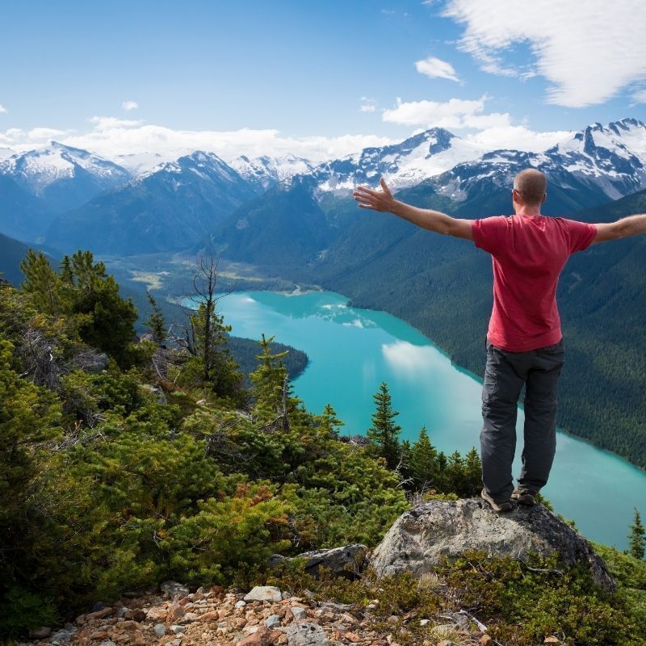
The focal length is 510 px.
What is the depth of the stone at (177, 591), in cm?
599.2
